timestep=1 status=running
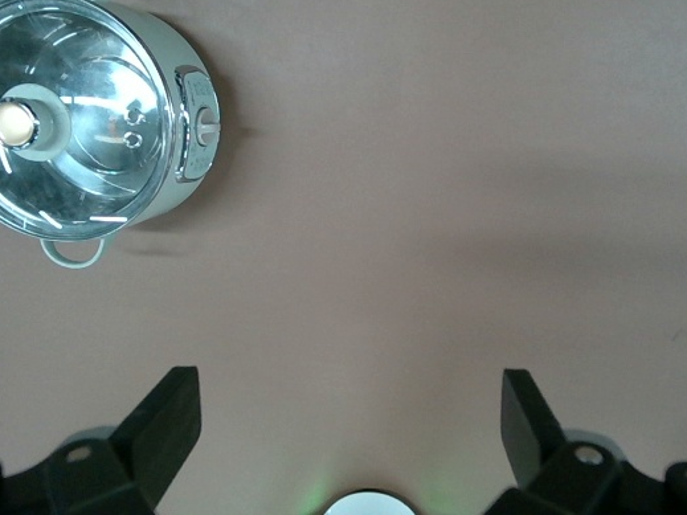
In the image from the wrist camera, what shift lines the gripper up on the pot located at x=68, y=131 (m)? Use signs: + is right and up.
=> [-0.278, 0.101]
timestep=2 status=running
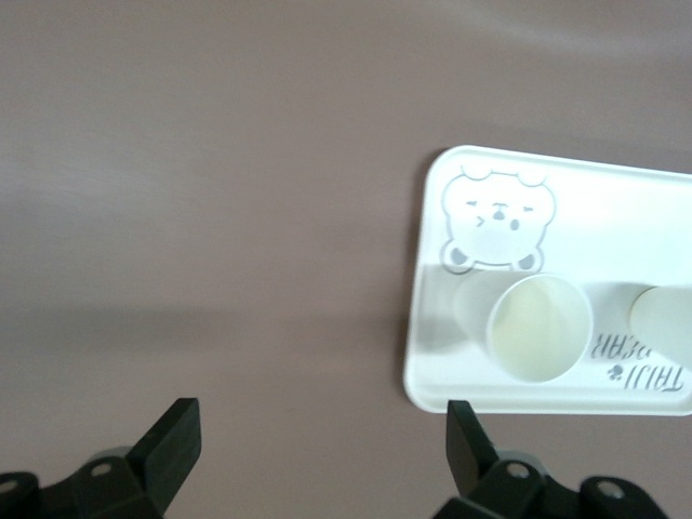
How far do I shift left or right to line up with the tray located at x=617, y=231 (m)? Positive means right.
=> 0.246
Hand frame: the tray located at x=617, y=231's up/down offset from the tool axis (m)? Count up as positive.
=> 0.073
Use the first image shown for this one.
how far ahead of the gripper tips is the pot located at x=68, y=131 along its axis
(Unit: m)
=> 0.311
